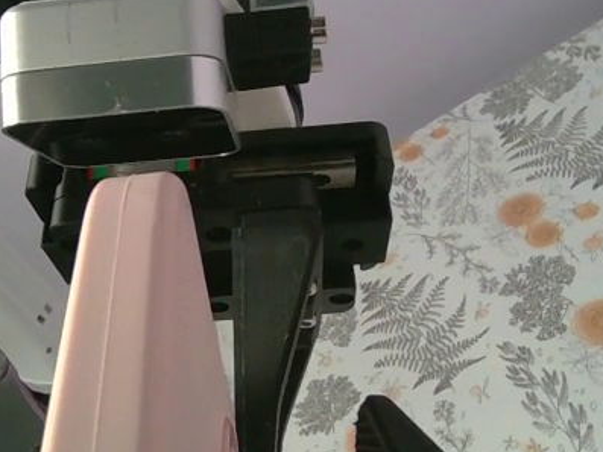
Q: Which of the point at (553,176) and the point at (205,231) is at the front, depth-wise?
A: point at (205,231)
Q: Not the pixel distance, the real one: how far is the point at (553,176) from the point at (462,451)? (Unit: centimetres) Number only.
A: 27.9
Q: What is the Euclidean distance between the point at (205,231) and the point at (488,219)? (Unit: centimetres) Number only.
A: 50.5
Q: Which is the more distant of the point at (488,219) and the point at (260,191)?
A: point at (488,219)
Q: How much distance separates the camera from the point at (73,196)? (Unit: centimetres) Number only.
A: 16.7
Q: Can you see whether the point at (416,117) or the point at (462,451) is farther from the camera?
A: point at (416,117)
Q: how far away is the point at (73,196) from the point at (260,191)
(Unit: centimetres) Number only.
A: 4.9
